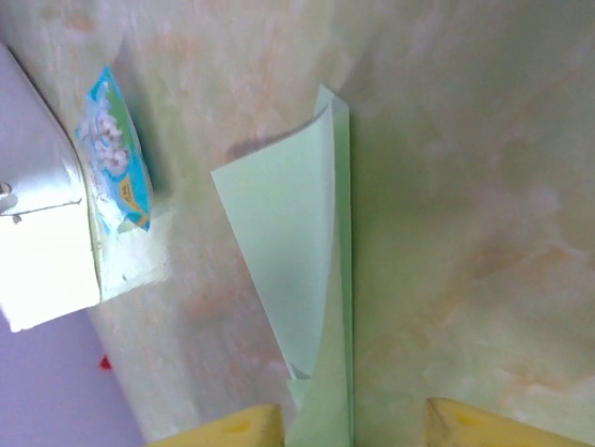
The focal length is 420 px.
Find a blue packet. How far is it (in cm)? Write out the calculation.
Pixel: (108, 136)
Edge pixels: (94, 86), (130, 220)
Apparent size = √((130 − 94)² + (220 − 86)²) = 139 px
Real size ≈ 8.2 cm
Distance from the camera = focal length × real size / apparent size = 420 × 8.2 / 139 = 24.8 cm
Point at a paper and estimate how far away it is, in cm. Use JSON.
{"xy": [285, 195], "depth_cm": 16.3}
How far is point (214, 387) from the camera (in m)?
0.308
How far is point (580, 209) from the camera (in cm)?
9.0
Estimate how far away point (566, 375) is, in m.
0.105
